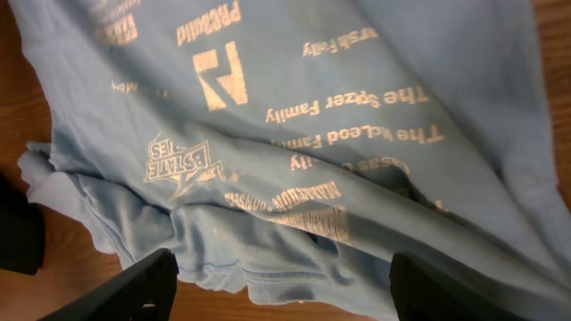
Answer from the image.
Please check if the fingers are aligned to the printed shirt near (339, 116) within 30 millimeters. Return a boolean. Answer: false
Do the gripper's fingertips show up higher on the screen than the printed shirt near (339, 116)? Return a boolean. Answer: false
